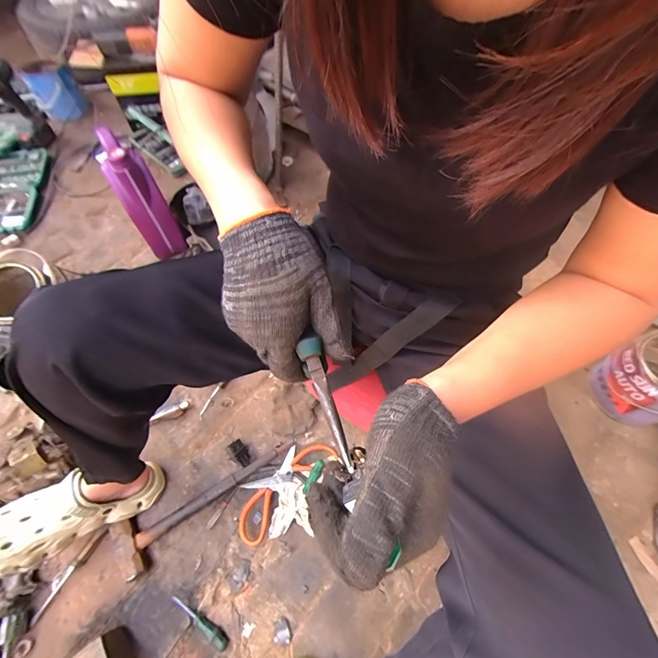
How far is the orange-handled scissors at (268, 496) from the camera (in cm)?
65.7
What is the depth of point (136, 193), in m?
0.798
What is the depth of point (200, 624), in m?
0.552
